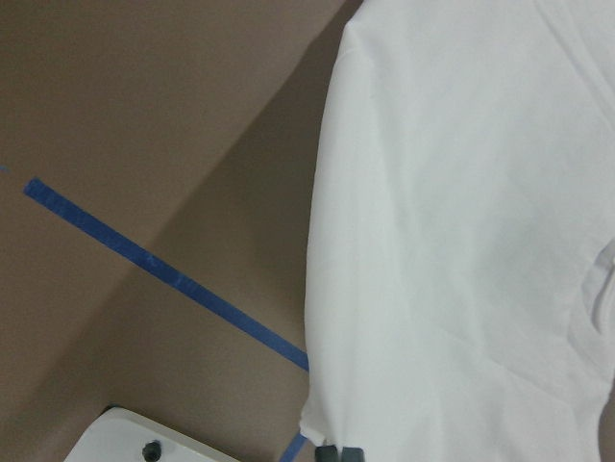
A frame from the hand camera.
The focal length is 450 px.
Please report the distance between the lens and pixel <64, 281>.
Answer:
26.2 centimeters.
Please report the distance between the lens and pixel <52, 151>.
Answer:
25.1 centimeters.
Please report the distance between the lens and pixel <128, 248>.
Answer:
27.1 centimeters.
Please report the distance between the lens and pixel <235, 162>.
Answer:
28.6 centimeters.
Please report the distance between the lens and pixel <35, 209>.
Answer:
25.2 centimeters.
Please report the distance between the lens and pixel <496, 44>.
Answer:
31.6 centimeters.
